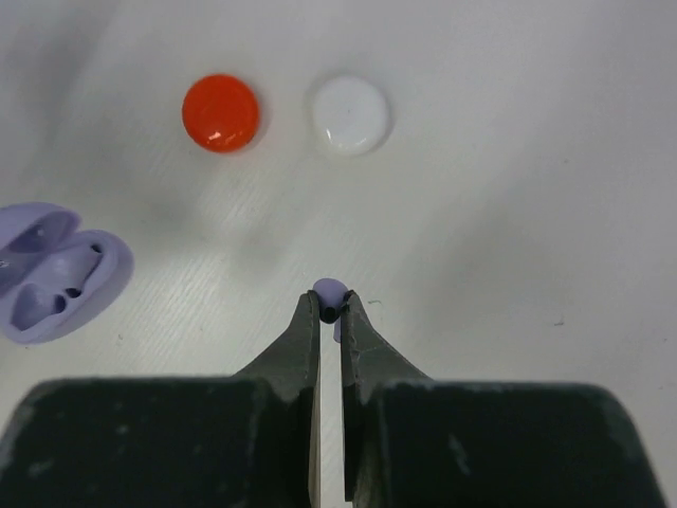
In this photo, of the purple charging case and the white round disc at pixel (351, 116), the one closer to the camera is the purple charging case.
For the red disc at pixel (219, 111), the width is 0.047 m.
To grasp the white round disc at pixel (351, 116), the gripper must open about 0.046 m.
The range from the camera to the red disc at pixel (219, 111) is 0.254 m.
